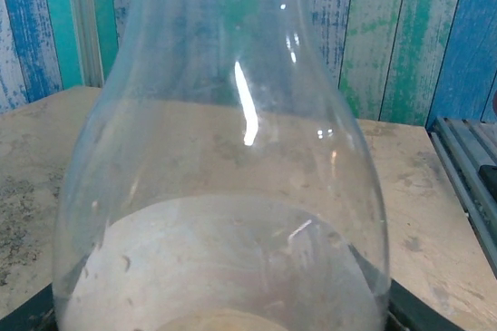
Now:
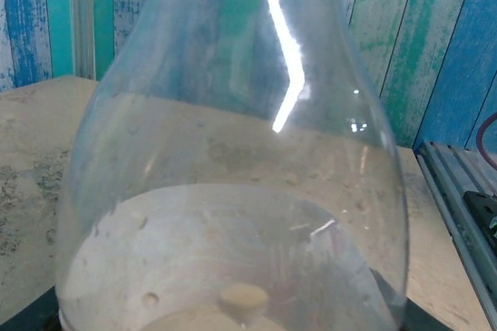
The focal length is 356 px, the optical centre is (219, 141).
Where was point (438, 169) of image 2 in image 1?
[452, 145]
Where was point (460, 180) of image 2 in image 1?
[475, 155]
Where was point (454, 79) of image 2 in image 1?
[463, 51]
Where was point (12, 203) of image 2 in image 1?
[30, 215]
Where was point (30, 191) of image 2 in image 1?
[47, 203]
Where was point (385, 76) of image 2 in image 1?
[391, 55]
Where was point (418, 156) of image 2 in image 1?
[432, 134]
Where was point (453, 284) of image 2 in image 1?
[468, 261]
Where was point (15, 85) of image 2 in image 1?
[28, 101]
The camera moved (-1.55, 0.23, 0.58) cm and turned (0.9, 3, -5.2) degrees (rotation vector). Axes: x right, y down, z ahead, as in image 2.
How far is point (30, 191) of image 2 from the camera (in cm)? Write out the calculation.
Match in image 1: (47, 203)
Lens distortion: small
With the camera's turn undone = (47, 203) rotated by (-0.9, -3, 5.2) degrees = (18, 193)
Shift in x = 18 − 30 = -12 px
Pixels from centre = 18 − 219 = -201 px
Depth = (focal length × move right − pixels from centre × move ahead) / shift = (356 × (-1.55) − (-201) × 0.58) / (-12) = (-551.8 − (-116.58)) / (-12) = -435.22 / (-12) = 36.3 cm
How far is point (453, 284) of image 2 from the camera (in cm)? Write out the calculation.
Match in image 1: (468, 261)
Lens distortion: small
With the camera's turn undone = (468, 261) rotated by (-0.9, -3, 5.2) degrees = (431, 284)
Shift in x = 431 − 453 = -22 px
Pixels from centre = 431 − 219 = 212 px
Depth = (focal length × move right − pixels from centre × move ahead) / shift = (356 × (-1.55) − 212 × 0.58) / (-22) = (-551.8 − 122.96) / (-22) = -674.76 / (-22) = 30.7 cm
